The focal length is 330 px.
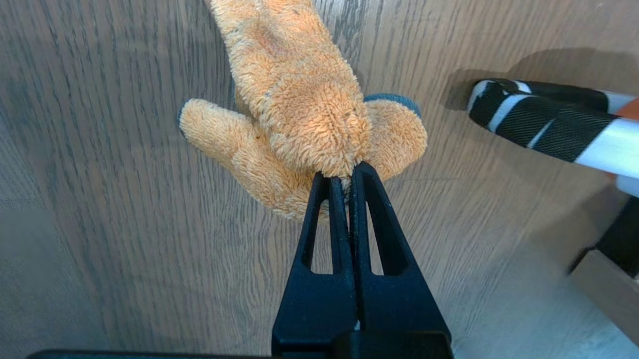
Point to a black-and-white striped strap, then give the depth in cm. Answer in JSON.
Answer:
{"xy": [544, 124], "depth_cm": 21.3}

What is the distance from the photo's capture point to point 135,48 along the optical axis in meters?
0.214

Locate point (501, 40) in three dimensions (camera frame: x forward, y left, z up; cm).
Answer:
(26.4, -14.5, 11.1)

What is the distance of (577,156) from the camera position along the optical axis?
0.669ft

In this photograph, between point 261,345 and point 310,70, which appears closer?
point 310,70

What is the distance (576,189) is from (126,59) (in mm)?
464

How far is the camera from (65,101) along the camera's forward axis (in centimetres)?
22.3

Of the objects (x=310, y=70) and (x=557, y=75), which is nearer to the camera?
(x=310, y=70)

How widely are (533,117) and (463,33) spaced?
0.086m

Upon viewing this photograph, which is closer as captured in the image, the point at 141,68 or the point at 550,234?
the point at 141,68

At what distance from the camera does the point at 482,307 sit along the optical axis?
479 mm

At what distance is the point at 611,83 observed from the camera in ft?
0.993

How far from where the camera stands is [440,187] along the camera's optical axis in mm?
334

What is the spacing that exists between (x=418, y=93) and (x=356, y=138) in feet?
0.549

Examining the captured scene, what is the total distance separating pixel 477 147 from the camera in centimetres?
31.7

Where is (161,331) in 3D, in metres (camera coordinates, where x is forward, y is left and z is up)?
(0.365, 0.176, -0.169)

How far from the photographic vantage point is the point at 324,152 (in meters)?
0.124

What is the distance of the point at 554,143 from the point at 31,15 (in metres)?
0.329
